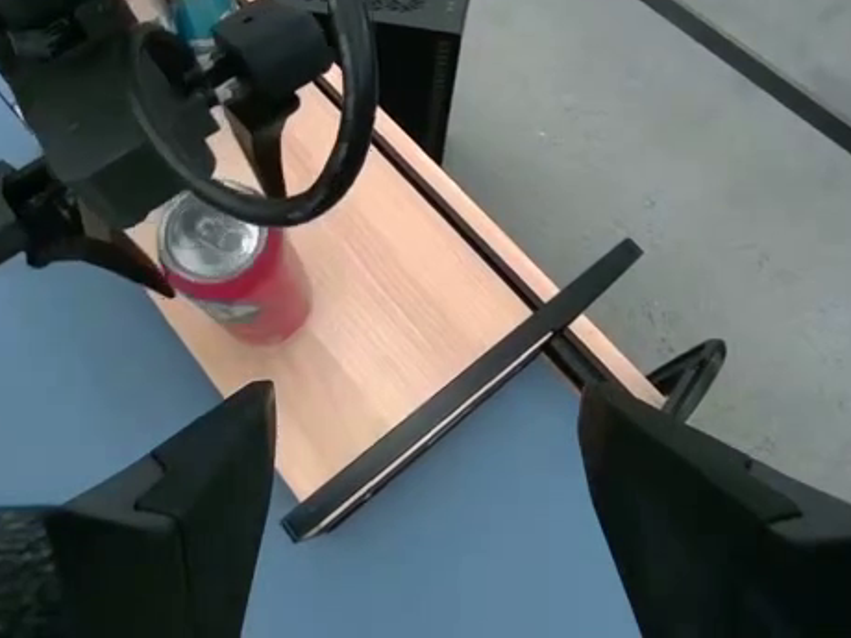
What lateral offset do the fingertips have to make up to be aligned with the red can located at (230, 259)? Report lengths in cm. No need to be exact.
It comes to 8 centimetres to the left.
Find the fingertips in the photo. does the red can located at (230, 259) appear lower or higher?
The red can located at (230, 259) is higher in the photo.
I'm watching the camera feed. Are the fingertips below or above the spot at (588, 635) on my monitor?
The fingertips appear above the spot at (588, 635) in the photo.
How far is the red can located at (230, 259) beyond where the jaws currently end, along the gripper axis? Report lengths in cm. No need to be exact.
It's 18 centimetres.
